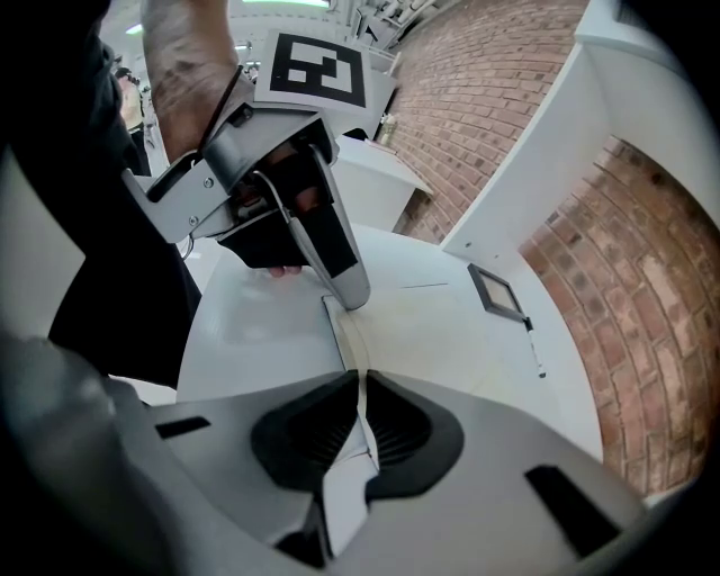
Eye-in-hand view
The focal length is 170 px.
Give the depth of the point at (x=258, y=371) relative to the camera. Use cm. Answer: Somewhere near 11.6 centimetres.
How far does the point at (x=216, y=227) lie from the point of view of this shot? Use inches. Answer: I'd say 4.0 inches.
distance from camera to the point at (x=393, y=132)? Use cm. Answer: Looks like 126.8 centimetres.
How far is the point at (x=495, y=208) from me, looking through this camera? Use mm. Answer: Estimated at 257 millimetres.
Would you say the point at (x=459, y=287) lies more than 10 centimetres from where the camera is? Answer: Yep
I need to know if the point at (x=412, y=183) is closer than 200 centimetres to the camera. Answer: Yep
